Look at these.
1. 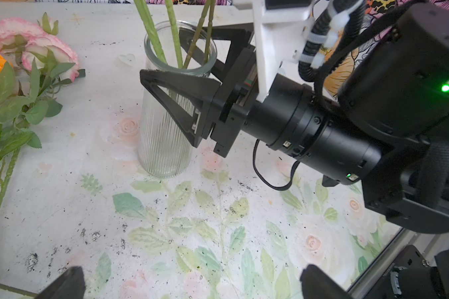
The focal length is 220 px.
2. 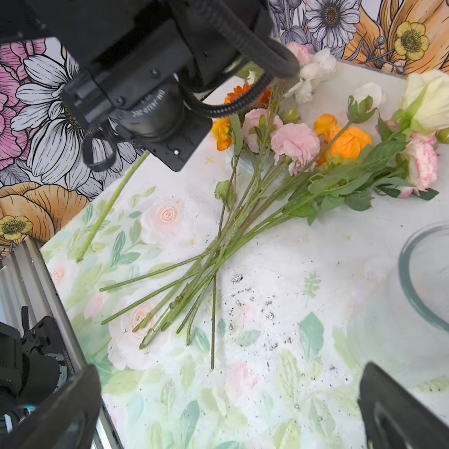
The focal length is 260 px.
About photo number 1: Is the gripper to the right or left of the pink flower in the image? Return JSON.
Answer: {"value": "right"}
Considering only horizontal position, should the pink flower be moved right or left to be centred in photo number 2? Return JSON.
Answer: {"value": "left"}
